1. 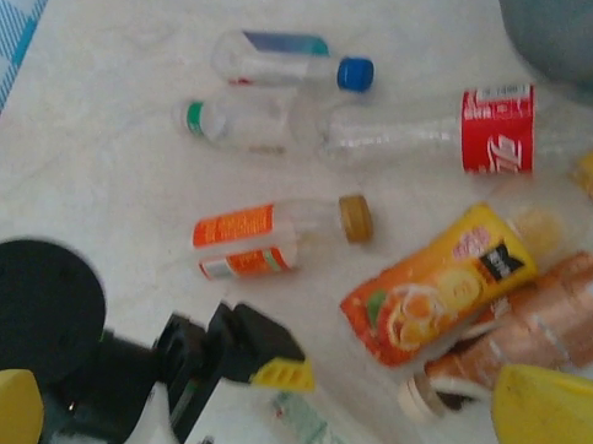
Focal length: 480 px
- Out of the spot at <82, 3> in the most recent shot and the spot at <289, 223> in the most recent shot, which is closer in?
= spot at <289, 223> in the most recent shot
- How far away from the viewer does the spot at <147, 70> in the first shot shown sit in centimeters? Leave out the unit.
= 60.3
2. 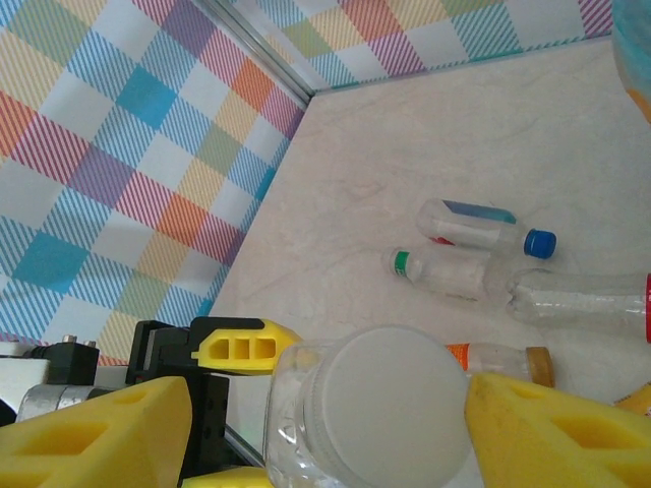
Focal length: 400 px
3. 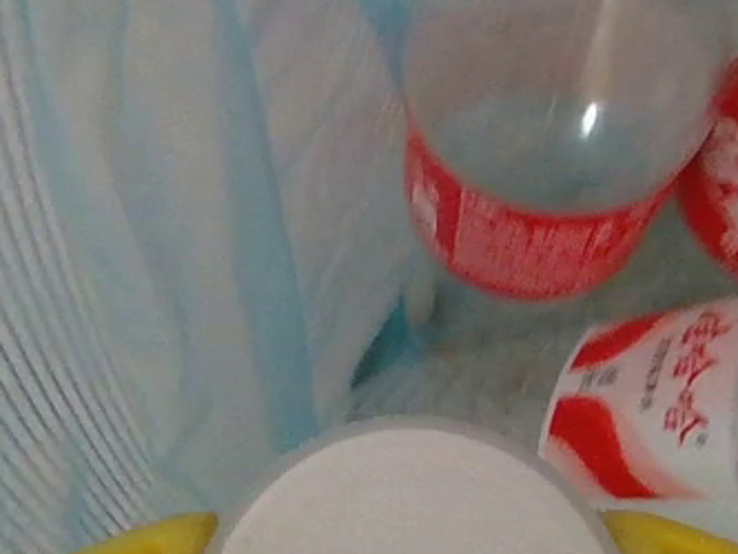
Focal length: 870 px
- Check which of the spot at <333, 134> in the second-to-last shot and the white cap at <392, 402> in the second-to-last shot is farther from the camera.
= spot at <333, 134> in the second-to-last shot
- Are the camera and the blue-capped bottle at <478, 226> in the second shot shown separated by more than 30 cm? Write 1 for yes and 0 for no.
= 1
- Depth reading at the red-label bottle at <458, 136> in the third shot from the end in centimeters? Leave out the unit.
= 36.0
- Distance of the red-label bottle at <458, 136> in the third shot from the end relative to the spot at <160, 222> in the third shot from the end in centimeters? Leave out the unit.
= 32.1
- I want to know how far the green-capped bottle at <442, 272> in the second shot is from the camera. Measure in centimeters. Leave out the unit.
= 48.4
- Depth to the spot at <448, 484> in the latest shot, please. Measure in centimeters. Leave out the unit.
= 7.7
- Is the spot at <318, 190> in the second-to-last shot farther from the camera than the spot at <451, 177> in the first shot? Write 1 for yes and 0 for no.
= 1
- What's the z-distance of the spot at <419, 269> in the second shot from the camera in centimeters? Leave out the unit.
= 51.5
